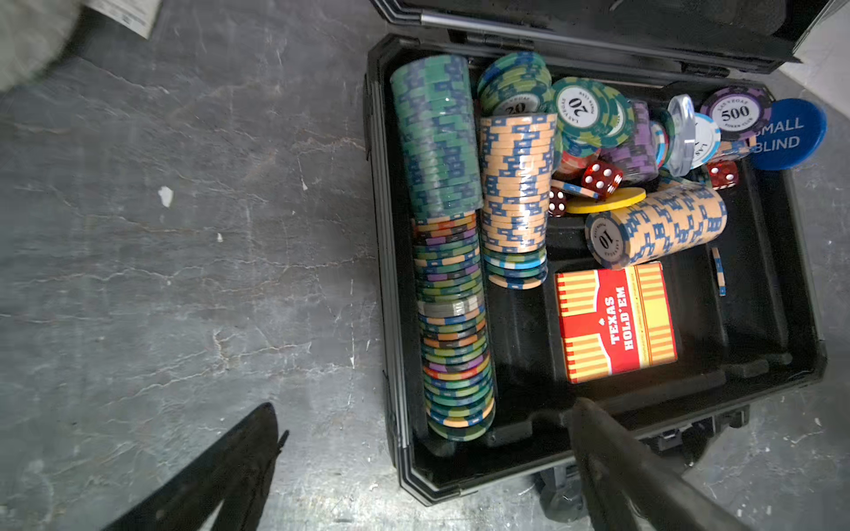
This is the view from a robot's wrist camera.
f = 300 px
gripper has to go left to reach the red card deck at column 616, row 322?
No.
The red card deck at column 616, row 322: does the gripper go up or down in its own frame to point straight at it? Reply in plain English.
You'd move down.
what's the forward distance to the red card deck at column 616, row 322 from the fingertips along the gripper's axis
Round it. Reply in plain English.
I'd say 0.10 m.
